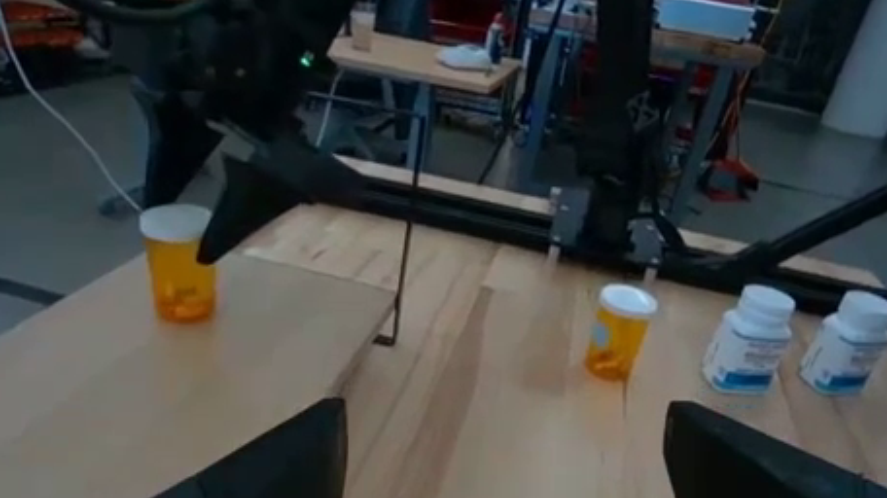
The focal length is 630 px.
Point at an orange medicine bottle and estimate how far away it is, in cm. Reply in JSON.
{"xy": [179, 263], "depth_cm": 38.9}
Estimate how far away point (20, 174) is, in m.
2.732
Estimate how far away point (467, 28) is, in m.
3.459
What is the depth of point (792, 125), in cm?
518.8
